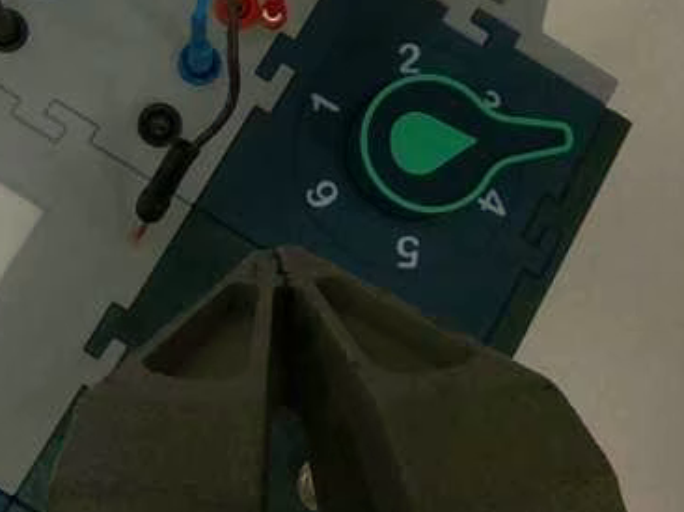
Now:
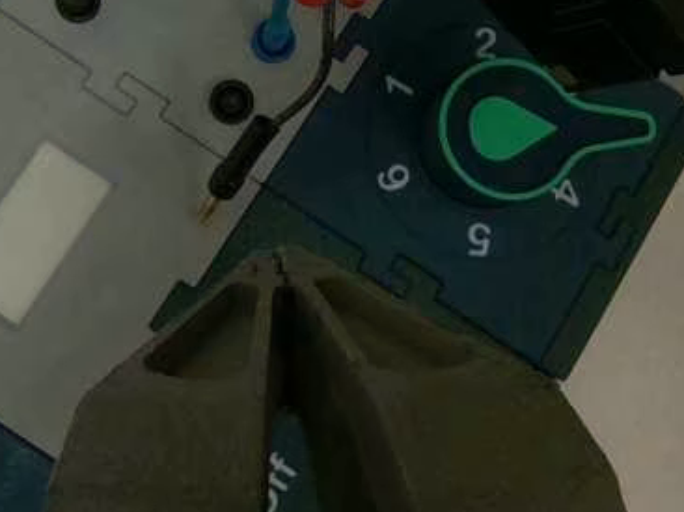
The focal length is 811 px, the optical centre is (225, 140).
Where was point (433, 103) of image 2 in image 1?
[355, 120]
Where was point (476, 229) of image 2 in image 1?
[404, 242]
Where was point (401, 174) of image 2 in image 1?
[329, 190]
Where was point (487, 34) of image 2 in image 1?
[410, 49]
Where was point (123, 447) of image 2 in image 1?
on the gripper
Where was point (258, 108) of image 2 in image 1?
[185, 131]
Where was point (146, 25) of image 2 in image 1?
[74, 52]
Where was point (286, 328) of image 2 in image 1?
on the gripper
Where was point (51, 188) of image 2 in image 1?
out of view
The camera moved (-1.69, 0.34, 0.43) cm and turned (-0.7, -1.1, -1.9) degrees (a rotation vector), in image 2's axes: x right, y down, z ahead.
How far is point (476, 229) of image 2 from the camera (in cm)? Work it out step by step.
Same point in image 1: (404, 242)
Lens distortion: small
With the camera's turn undone = (404, 242) rotated by (0.7, 1.1, 1.9) degrees = (417, 239)
Disparity in x = 417 - 476 = -59 px
Pixels from centre = 417 - 225 = 192 px
Depth = (focal length · move right - pixels from centre · move ahead) / disparity = (811 · (-1.69) - 192 · 0.43) / (-59) = (-1370.59 - 82.56) / (-59) = -1453.15 / (-59) = 24.6 cm
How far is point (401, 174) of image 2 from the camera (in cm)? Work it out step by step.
Same point in image 1: (329, 190)
Lens distortion: small
With the camera's turn undone = (329, 190) rotated by (0.7, 1.1, 1.9) degrees = (343, 184)
Disparity in x = 343 - 401 = -58 px
Pixels from centre = 343 - 225 = 118 px
Depth = (focal length · move right - pixels from centre · move ahead) / disparity = (811 · (-1.69) - 118 · 0.43) / (-58) = (-1370.59 - 50.74) / (-58) = -1421.33 / (-58) = 24.5 cm
